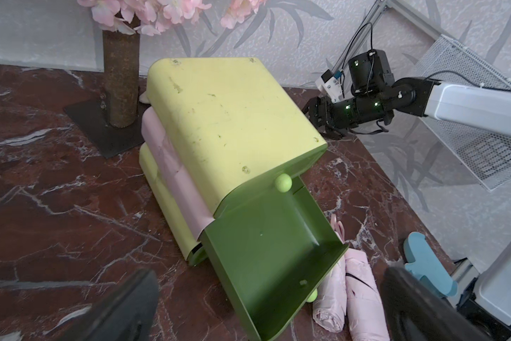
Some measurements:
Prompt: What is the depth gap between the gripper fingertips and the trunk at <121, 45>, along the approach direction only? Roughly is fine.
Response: around 33 centimetres

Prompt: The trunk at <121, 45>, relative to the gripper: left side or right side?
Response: left

